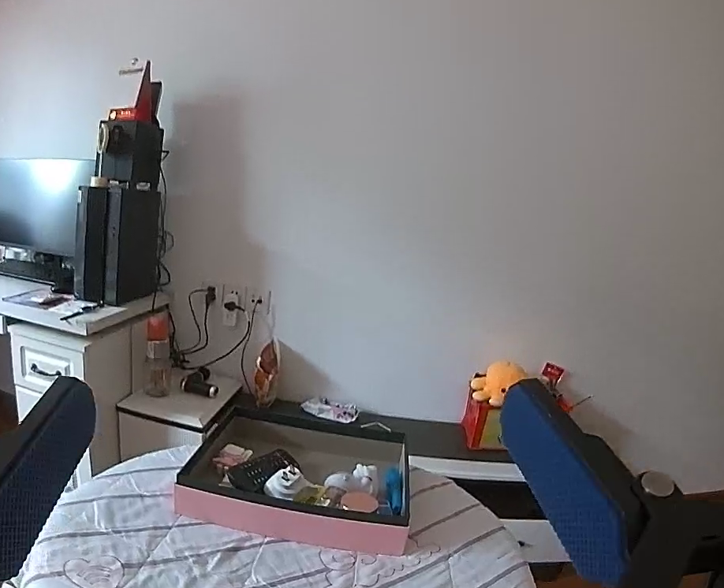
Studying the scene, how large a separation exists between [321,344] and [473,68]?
42.67 inches

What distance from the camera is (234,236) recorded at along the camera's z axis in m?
1.626

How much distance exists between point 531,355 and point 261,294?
3.158 feet

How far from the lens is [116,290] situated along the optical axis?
4.419ft

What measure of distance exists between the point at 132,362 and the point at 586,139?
170.0 cm

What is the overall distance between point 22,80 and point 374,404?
6.584ft

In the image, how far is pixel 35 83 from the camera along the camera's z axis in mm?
1598

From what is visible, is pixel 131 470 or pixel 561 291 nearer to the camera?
pixel 131 470

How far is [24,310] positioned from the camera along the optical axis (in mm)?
1160

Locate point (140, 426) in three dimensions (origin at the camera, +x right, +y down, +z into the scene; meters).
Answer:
(-0.659, 0.419, 1.342)

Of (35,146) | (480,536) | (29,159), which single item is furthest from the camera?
(35,146)

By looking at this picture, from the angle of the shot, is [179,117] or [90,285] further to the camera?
[179,117]

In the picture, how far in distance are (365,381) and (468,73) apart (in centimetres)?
111.0

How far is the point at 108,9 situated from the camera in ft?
5.062

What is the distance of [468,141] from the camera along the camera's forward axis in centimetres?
154.5

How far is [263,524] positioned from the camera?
0.518m

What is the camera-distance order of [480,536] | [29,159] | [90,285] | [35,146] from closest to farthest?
[480,536] → [90,285] → [29,159] → [35,146]

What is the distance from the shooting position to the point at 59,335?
1.143 metres

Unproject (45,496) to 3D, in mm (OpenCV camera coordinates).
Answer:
(-64, 45, 80)

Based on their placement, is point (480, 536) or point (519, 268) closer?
point (480, 536)

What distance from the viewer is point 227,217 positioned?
63.76 inches

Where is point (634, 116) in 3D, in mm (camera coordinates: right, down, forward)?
(1022, -608, 1495)

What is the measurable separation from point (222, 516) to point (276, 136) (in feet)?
4.370
